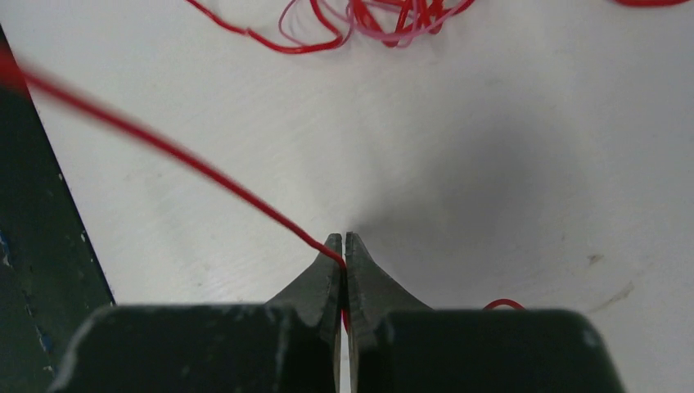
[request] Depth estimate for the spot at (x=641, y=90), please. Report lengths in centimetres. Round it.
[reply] 13 cm
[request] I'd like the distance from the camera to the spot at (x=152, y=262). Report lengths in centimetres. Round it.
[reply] 20 cm
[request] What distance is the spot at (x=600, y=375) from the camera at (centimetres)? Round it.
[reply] 3 cm
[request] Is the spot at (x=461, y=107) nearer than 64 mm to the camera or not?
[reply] No
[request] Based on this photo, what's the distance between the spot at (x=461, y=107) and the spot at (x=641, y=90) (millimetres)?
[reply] 62 mm
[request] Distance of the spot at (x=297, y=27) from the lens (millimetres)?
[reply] 161 mm
